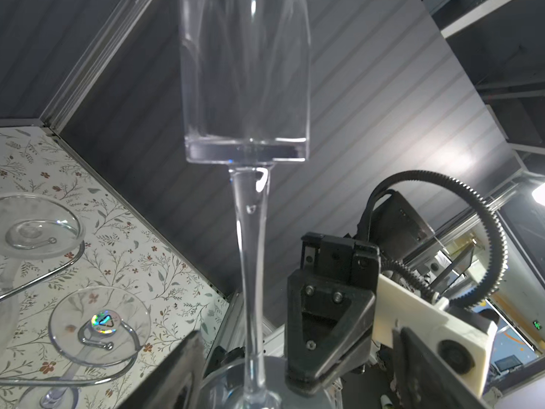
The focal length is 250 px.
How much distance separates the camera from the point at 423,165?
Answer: about 68.0 centimeters
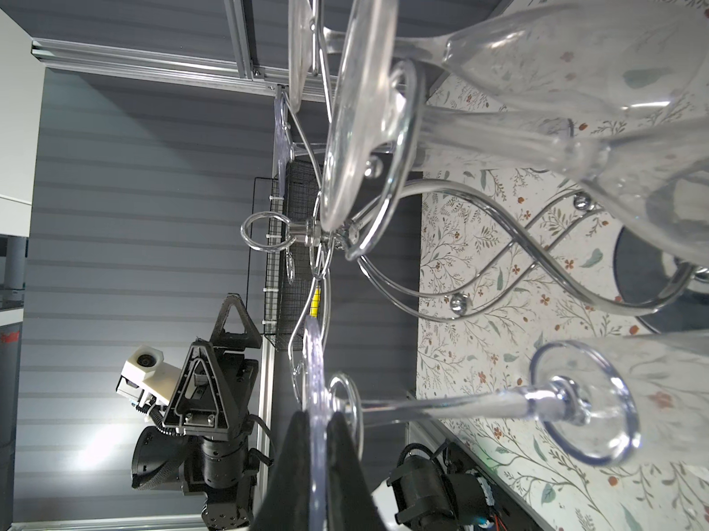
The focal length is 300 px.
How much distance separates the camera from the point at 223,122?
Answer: about 71.6 centimeters
